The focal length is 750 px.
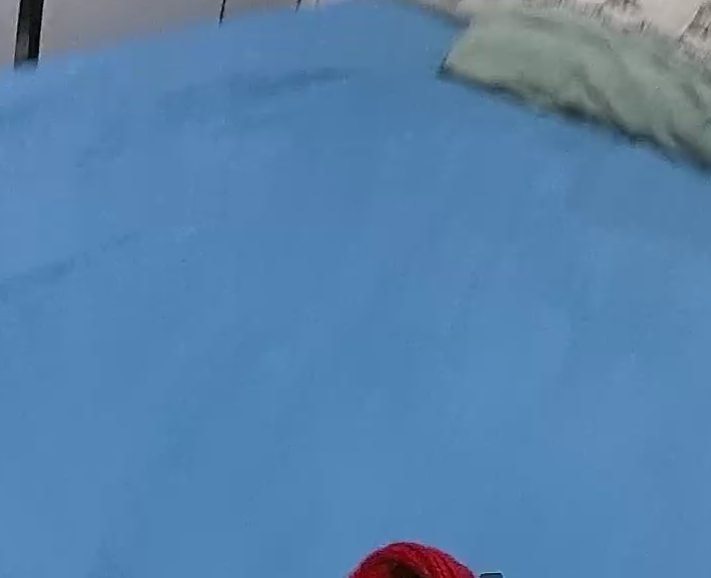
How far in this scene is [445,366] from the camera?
0.366 metres

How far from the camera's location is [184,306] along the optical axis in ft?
1.200

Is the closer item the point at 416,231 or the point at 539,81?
the point at 416,231

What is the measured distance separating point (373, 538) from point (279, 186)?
0.316 m

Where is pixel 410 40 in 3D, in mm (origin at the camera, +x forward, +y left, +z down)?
(1105, -74, -384)

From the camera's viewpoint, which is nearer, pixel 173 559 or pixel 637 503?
pixel 173 559

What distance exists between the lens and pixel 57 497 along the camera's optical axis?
0.243 meters

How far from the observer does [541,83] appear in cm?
98.6

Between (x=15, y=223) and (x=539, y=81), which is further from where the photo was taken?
(x=539, y=81)

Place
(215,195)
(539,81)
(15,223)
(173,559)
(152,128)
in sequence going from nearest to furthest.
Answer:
(173,559), (15,223), (215,195), (152,128), (539,81)

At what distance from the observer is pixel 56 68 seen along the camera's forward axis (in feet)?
2.148

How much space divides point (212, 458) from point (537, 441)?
147 millimetres

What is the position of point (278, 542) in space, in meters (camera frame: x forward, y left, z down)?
(0.247, 0.028, 0.086)

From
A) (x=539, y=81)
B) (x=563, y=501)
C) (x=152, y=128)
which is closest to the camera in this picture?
(x=563, y=501)

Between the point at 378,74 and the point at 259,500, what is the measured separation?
0.720 m

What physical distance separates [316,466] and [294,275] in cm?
15.1

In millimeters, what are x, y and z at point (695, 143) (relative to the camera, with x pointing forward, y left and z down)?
(937, -454, -214)

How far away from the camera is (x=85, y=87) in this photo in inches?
24.64

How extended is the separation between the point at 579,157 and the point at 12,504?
0.710 meters

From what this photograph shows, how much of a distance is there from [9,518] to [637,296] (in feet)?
1.397

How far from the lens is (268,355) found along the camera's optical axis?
0.344m

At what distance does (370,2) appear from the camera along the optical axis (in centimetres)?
135.0

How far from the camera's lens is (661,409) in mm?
375
